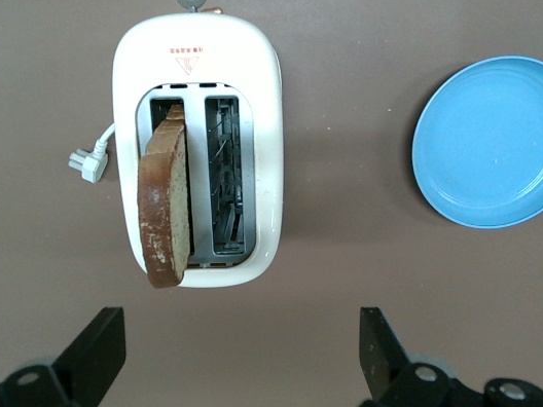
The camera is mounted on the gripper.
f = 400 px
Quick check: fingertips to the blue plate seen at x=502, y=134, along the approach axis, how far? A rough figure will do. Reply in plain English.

Projected onto the approach axis, the distance from the fingertips to the blue plate seen at x=502, y=134 comes to 31 centimeters.

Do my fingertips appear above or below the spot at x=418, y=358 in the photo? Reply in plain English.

The fingertips appear above the spot at x=418, y=358 in the photo.

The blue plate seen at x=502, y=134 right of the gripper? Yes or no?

Yes.

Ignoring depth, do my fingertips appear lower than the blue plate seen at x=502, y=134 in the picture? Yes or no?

Yes.

